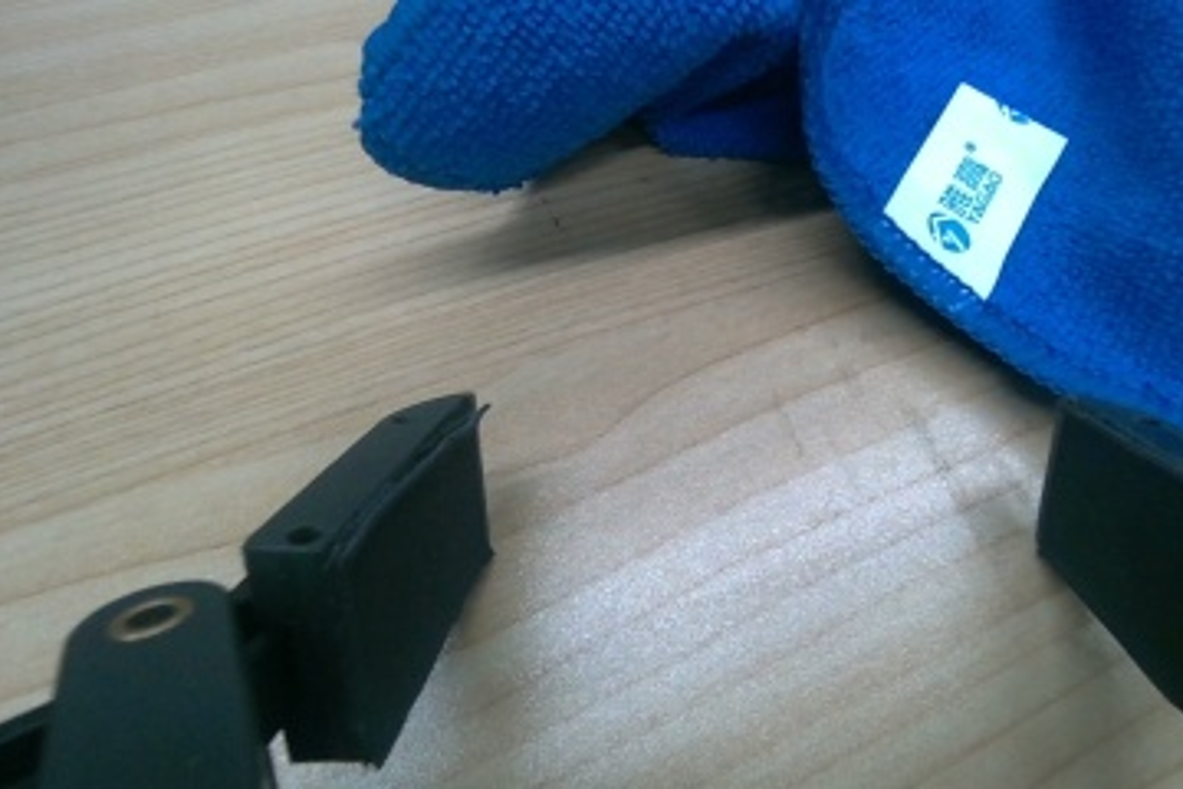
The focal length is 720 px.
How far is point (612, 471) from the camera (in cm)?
10.7
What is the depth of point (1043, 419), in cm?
11.1
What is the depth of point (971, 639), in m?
0.095
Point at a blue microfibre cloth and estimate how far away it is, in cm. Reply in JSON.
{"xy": [501, 83], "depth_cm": 10.9}
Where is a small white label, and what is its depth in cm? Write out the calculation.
Location: (961, 205)
Endpoints: (915, 159), (1022, 216)
Apparent span = sqrt((1022 - 915)^2 + (216 - 159)^2) = 121 px
Actual span: about 2.3 cm
Depth = focal length * actual span / apparent span = 720 * 2.3 / 121 = 13.7 cm
